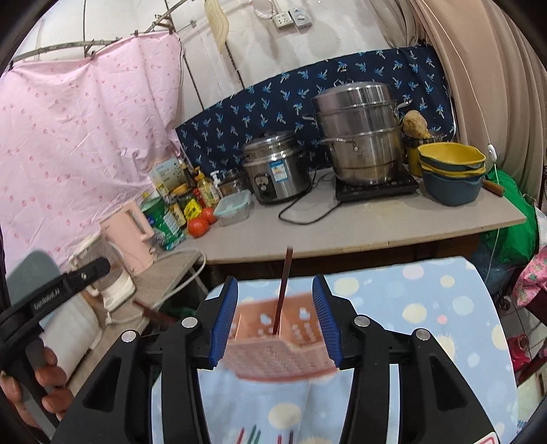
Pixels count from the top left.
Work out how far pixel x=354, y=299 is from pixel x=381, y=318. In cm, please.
7.4 cm.
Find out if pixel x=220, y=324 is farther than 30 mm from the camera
Yes.
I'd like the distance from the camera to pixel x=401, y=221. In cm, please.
49.2 cm.
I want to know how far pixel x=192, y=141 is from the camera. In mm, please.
1095 mm.
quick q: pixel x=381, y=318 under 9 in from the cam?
No.
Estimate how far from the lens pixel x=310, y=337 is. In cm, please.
29.7 cm.
